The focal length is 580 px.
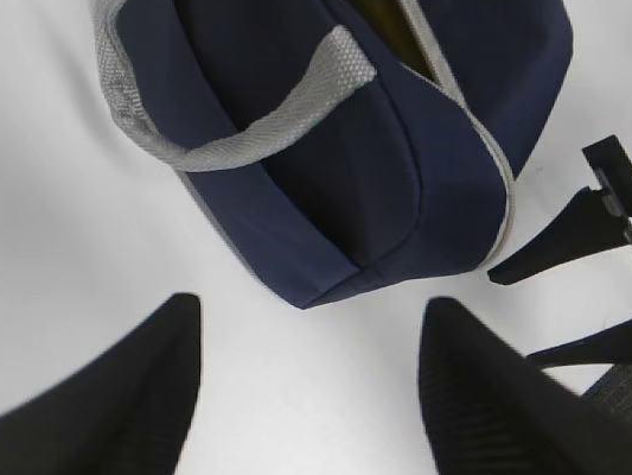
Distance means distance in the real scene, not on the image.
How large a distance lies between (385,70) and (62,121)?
0.181 meters

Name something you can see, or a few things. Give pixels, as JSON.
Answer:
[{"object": "bag", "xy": [332, 126]}]

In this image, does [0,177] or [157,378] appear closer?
[157,378]

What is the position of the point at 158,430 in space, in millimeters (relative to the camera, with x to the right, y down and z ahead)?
(-24, 30, 91)

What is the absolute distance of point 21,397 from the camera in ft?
0.859

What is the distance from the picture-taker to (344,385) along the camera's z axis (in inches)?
12.35

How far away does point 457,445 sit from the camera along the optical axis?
101mm

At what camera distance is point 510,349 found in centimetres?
9.8

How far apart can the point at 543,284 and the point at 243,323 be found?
178 mm

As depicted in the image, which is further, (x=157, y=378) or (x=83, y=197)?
(x=83, y=197)

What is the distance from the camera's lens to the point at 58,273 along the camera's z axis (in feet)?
0.887

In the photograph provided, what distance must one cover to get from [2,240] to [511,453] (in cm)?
25.4

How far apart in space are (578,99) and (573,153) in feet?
0.124

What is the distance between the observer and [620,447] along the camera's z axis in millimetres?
70

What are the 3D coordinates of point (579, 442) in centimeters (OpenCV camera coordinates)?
(3.1, 2.4, 7.1)

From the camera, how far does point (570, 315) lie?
1.147 ft

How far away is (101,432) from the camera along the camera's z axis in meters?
0.068

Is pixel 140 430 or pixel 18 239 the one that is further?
pixel 18 239
